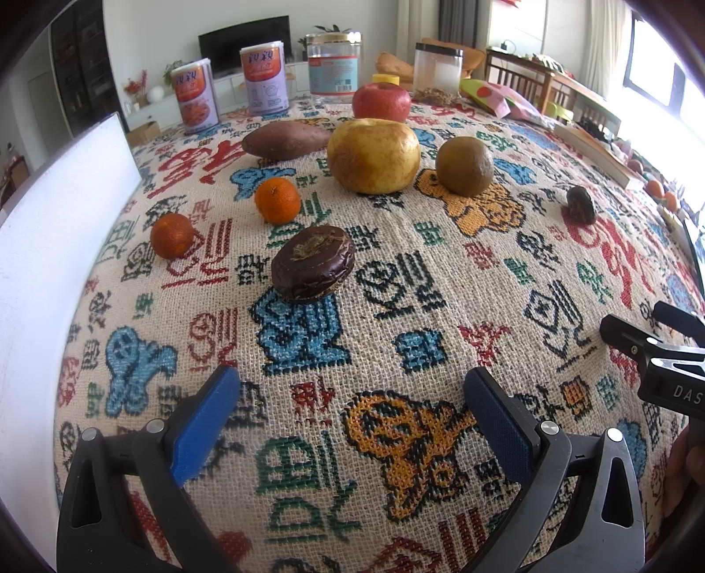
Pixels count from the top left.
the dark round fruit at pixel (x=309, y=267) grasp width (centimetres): 4.1
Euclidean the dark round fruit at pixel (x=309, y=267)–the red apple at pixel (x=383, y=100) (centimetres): 22.9
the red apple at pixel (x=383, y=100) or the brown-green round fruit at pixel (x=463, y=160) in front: brown-green round fruit
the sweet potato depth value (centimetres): 20.4
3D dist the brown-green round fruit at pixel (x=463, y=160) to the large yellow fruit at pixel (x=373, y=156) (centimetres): 7.0
